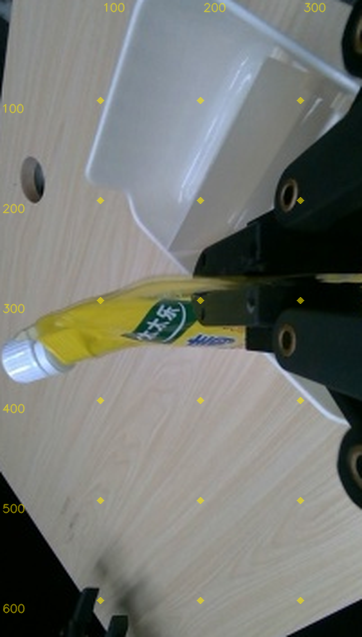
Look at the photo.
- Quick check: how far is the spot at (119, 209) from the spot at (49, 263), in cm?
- 14.2 cm.
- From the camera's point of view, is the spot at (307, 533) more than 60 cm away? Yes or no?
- No.
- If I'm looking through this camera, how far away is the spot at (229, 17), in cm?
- 21.8 cm.
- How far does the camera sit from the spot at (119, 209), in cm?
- 37.8 cm.
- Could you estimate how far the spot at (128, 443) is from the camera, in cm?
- 45.4 cm.
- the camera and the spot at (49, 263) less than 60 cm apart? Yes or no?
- Yes.
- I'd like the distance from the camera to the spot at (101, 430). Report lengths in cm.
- 48.4 cm.
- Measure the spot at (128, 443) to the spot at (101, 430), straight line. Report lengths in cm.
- 4.8 cm.
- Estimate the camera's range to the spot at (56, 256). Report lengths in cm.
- 46.0 cm.
